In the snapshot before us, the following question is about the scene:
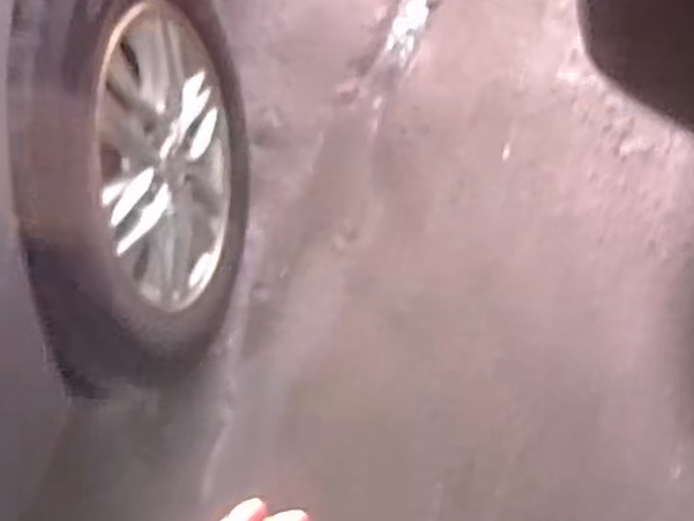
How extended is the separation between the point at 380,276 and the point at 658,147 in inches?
22.59

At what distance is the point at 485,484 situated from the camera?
1384mm

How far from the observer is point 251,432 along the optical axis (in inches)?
59.73

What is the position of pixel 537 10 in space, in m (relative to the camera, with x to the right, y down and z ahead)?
(0.382, -0.486, 1.685)

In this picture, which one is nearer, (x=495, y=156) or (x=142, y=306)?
(x=142, y=306)

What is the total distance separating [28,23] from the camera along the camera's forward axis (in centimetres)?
102.8

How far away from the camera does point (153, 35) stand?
1.305 metres

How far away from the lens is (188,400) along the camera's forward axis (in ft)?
5.137

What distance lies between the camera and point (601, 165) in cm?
153.6

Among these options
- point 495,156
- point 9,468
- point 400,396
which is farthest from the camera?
point 495,156

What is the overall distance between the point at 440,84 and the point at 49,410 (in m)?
0.994

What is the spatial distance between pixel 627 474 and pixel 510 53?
85.0 cm

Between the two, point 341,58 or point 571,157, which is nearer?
point 571,157

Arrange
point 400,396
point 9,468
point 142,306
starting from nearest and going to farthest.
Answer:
point 9,468, point 142,306, point 400,396

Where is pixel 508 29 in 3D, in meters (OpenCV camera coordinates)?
(0.326, -0.449, 1.691)

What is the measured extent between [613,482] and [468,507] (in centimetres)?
25.6

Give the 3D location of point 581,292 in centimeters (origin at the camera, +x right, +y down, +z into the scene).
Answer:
(42.4, 5.5, 146.8)

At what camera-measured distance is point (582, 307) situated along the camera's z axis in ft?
4.761

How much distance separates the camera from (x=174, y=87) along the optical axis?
4.498ft

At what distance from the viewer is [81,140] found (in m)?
1.112

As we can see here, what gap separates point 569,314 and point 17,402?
890mm

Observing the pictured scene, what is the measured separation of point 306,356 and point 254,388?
10.9 cm

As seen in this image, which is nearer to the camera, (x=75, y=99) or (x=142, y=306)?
(x=75, y=99)
